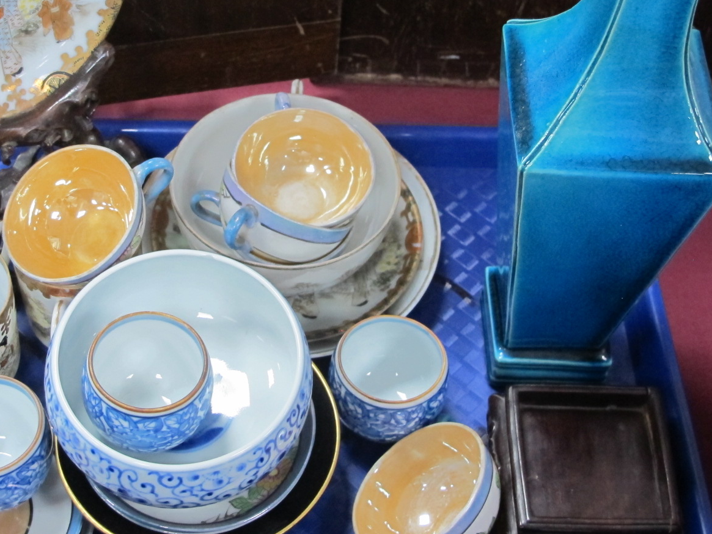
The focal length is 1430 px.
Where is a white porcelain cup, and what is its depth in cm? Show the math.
Pixel: (75, 225)
Edge pixels: (22, 299), (122, 158)
Size in pixels = sqrt((122 - 22)**2 + (299 - 158)**2) = 173 px
Real size ~ 8.9 cm
Depth = focal length * real size / size in pixels = 1430 * 8.9 / 173 = 73.6 cm
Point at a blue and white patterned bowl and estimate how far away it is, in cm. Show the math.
Pixel: (238, 368)
Edge pixels: (104, 487), (267, 281)
Size in pixels = sqrt((267 - 104)**2 + (487 - 281)**2) = 263 px
Real size ~ 12.6 cm
Depth = focal length * real size / size in pixels = 1430 * 12.6 / 263 = 68.5 cm
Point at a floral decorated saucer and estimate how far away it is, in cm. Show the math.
Pixel: (363, 286)
Edge pixels: (145, 251), (436, 263)
Size in pixels = sqrt((436 - 145)**2 + (263 - 251)**2) = 291 px
Real size ~ 15.6 cm
Depth = focal length * real size / size in pixels = 1430 * 15.6 / 291 = 76.7 cm
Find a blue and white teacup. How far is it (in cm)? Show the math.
Pixel: (290, 187)
Edge pixels: (228, 244), (355, 130)
Size in pixels = sqrt((355 - 228)**2 + (244 - 130)**2) = 171 px
Real size ~ 9.1 cm
Depth = focal length * real size / size in pixels = 1430 * 9.1 / 171 = 76.1 cm
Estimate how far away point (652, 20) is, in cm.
59.5
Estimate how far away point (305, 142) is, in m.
0.781
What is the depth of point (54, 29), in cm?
76.7
